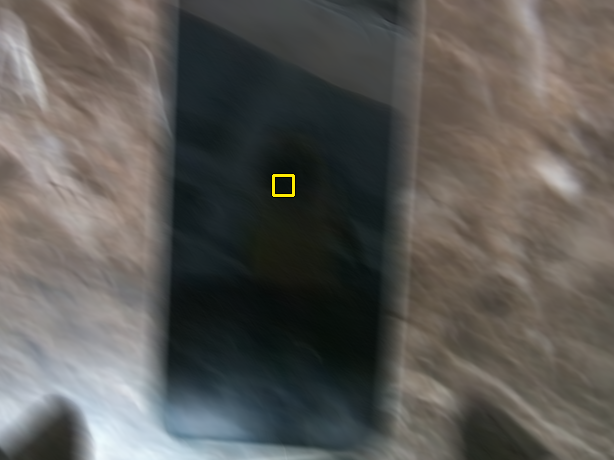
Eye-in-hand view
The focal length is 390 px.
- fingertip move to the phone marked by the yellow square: right by 0 inches, up by 1 inch and forward by 2 inches
